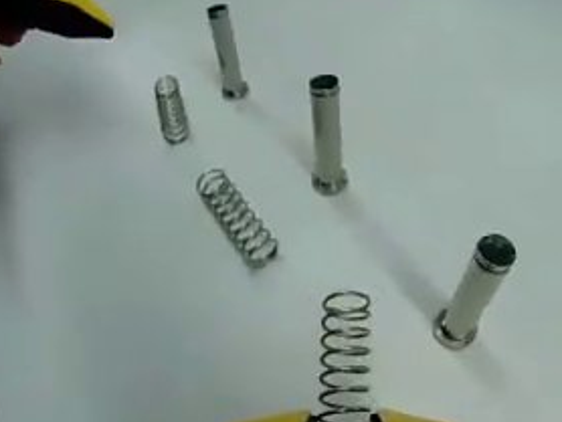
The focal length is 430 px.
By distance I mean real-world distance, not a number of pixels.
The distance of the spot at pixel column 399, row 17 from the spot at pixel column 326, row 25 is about 0.058 m.
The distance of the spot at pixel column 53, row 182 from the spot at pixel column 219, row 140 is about 0.106 m.
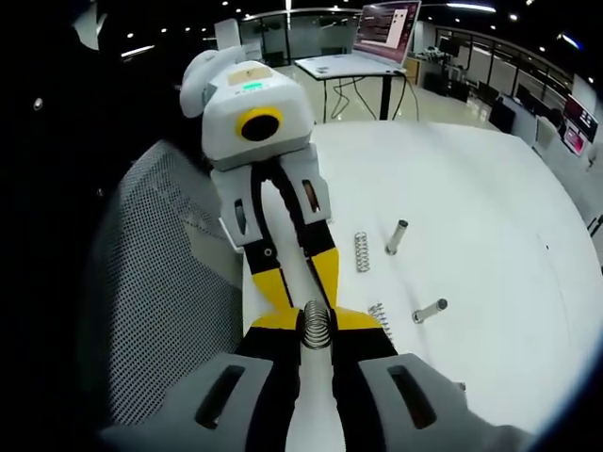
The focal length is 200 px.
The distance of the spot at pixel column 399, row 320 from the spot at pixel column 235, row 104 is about 0.238 m.
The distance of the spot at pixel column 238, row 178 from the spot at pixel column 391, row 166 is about 0.308 m.
